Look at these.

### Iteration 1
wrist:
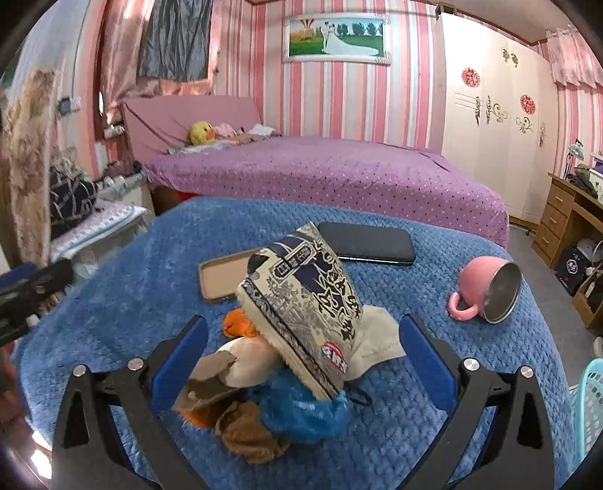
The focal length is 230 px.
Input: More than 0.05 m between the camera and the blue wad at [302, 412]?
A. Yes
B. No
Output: A

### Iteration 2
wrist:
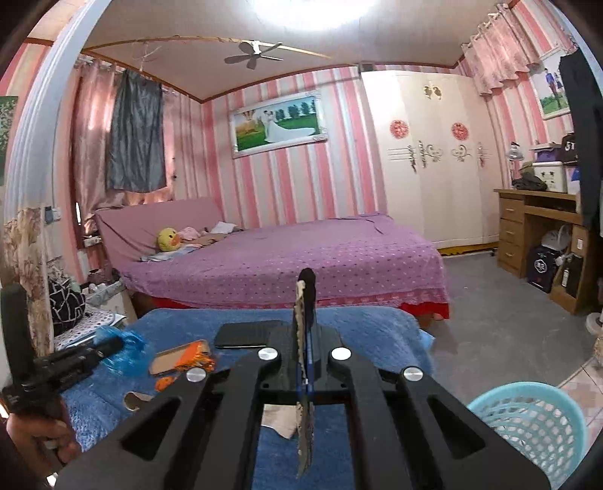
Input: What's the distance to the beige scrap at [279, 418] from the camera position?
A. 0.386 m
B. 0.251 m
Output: B
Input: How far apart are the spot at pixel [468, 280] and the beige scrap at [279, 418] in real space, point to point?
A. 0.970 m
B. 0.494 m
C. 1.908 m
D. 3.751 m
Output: C
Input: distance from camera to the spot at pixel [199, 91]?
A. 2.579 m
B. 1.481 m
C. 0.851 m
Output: A
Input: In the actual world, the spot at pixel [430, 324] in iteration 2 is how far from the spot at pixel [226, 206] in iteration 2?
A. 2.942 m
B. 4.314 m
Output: A
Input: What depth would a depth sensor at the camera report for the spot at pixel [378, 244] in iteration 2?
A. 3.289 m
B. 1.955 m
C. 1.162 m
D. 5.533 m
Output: C
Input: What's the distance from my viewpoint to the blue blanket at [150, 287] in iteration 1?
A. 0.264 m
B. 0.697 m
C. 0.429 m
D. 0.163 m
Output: A
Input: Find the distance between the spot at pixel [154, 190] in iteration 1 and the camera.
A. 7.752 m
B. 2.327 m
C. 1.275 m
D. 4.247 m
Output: C
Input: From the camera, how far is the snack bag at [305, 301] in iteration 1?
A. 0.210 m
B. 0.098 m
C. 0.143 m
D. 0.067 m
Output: C
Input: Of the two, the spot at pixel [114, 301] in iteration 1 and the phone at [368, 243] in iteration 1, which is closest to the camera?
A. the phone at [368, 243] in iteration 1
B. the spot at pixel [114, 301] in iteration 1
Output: B
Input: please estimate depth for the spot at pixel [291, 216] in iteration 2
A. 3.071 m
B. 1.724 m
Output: A
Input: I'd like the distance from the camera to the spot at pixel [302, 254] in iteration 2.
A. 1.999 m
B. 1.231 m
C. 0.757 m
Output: B
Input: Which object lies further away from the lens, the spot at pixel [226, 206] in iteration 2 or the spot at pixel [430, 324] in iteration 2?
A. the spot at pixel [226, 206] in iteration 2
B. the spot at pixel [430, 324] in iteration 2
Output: A
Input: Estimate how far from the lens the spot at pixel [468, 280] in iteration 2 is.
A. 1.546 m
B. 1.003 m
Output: A
